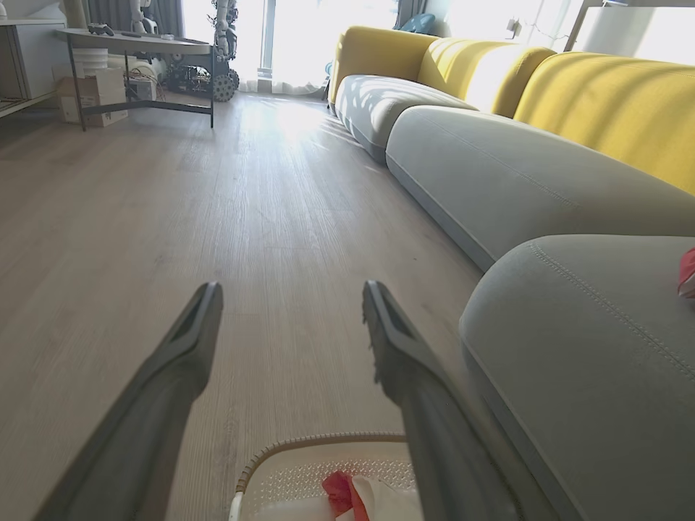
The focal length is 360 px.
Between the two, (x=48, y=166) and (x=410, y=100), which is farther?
(x=410, y=100)

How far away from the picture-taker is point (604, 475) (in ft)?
1.42

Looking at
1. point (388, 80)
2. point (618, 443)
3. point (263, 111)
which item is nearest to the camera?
point (618, 443)

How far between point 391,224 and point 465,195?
0.916 ft

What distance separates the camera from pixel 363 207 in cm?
138.3

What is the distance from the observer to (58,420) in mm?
504

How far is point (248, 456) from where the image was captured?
1.738 ft

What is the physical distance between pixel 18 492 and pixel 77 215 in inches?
32.55

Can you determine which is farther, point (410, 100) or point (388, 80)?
point (388, 80)

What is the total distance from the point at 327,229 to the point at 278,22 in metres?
2.86

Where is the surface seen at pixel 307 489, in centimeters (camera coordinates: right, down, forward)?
(-5.2, 29.2, 44.9)

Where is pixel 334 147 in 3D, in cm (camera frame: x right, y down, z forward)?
(-8.2, -66.3, 203.1)

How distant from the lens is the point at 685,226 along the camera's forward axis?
834 millimetres

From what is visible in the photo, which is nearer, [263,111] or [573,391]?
[573,391]

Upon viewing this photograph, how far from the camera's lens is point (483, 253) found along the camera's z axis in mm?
1015

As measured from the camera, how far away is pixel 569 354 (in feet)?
1.62

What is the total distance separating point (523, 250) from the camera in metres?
0.60

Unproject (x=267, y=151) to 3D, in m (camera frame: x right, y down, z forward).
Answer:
(-0.419, -0.573, 1.785)

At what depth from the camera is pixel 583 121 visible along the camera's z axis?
134.6 cm

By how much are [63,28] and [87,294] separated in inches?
64.31

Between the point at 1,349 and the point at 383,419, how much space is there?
0.72 meters

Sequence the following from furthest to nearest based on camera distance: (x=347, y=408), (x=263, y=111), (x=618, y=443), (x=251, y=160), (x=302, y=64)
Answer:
(x=302, y=64), (x=263, y=111), (x=251, y=160), (x=347, y=408), (x=618, y=443)

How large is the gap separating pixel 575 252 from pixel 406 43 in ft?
8.00
